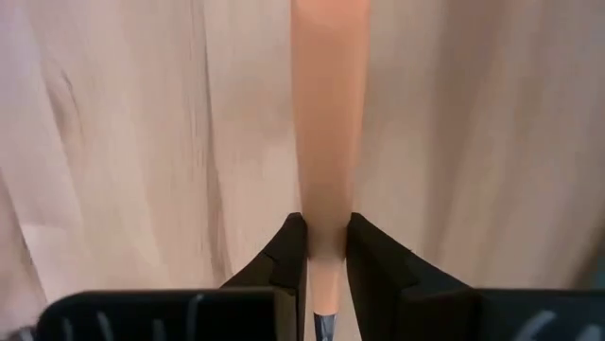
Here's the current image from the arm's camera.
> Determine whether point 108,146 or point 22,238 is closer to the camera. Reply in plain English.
Looks like point 108,146.
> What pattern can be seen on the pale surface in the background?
It has a wood-grain look with darker streaks running roughly up and down.
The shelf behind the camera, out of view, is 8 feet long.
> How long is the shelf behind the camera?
The shelf behind the camera is 8 feet long.
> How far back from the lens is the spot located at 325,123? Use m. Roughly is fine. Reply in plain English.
That's 0.08m.
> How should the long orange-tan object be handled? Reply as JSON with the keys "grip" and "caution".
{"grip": "close the jaws evenly on both sides of its narrow part", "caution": "keep it steady so it doesn't twist or slip"}
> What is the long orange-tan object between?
It is between the two black fingers of the gripper.
